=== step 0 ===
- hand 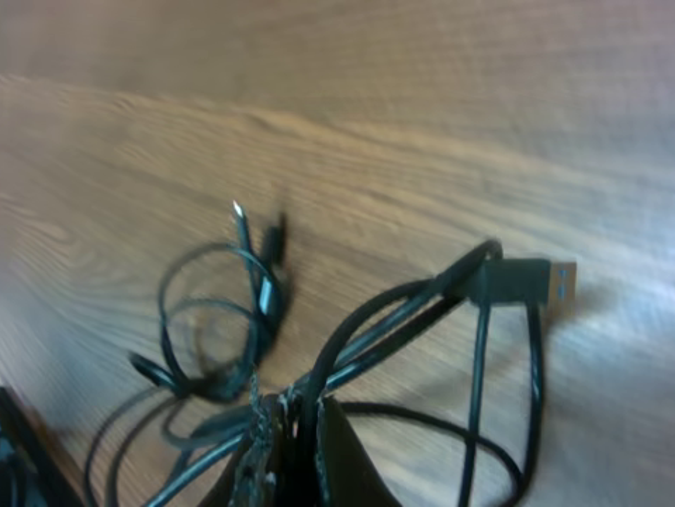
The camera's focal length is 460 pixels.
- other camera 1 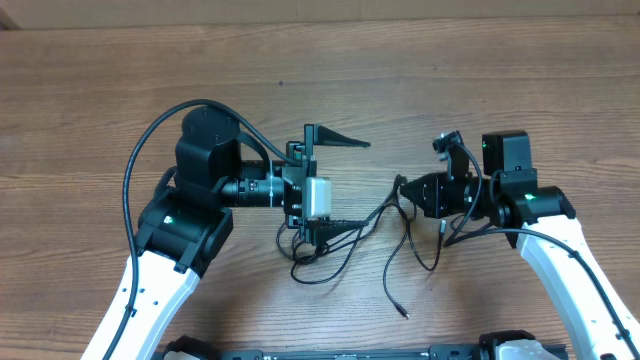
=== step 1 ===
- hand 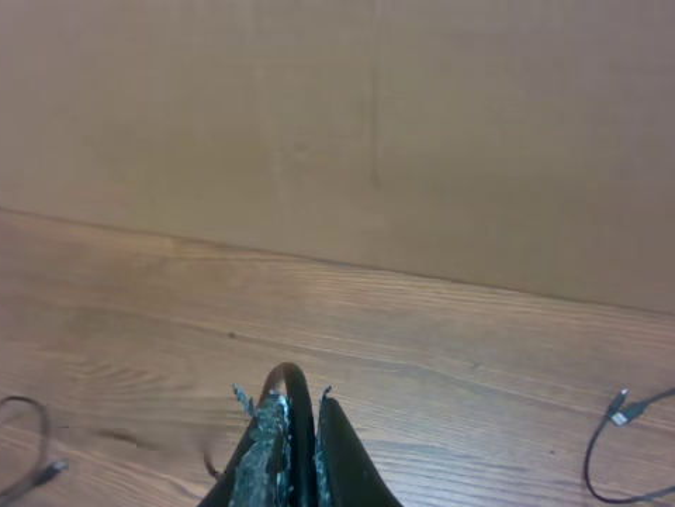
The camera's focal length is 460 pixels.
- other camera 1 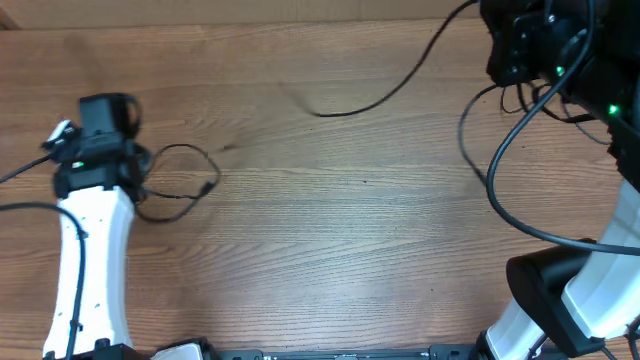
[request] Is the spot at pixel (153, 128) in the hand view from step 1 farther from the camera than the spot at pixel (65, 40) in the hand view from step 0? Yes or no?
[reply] Yes.
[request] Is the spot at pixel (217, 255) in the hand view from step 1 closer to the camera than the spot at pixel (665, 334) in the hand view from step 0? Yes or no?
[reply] No.
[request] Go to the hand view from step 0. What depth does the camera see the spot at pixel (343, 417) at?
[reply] Approximately 8.2 centimeters.
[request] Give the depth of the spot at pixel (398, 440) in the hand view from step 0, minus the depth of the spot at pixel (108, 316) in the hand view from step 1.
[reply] -50.6 centimeters.
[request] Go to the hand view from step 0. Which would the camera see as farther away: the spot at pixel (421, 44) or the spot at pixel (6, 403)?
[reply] The spot at pixel (6, 403).
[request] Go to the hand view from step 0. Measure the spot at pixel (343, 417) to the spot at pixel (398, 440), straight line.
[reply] Approximately 17.2 centimeters.
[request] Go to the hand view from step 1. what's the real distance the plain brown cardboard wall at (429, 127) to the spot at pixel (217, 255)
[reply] Approximately 44.7 centimeters.
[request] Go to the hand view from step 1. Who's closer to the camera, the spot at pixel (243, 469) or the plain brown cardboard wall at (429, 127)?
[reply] The spot at pixel (243, 469).
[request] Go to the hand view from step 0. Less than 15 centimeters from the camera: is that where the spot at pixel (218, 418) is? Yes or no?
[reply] No.
